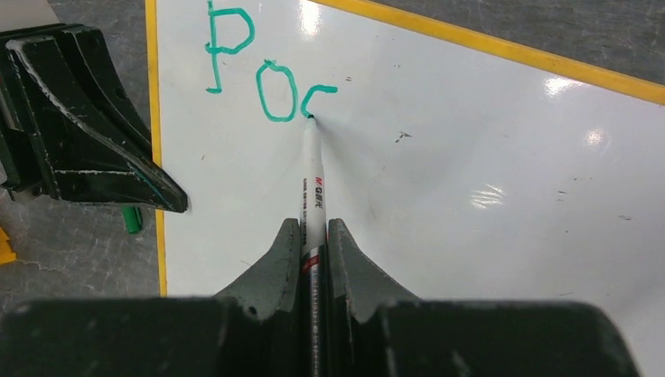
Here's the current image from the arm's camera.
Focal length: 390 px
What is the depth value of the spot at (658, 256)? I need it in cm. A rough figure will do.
17 centimetres

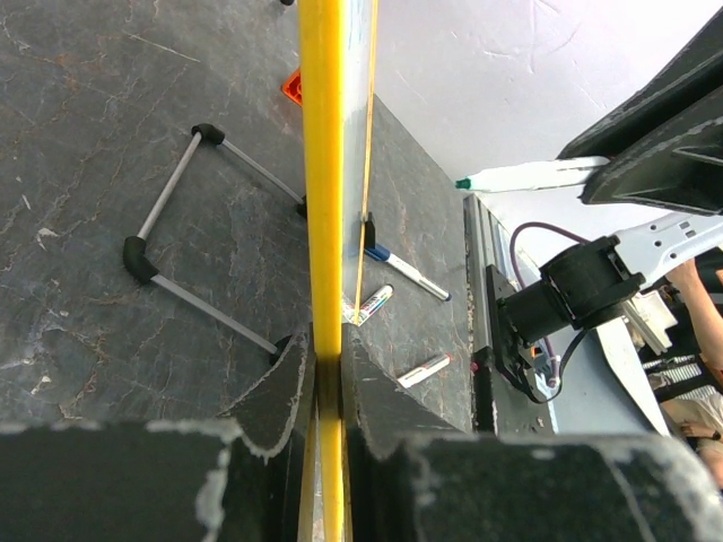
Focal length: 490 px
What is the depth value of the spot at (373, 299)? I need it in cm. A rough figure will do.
40 centimetres

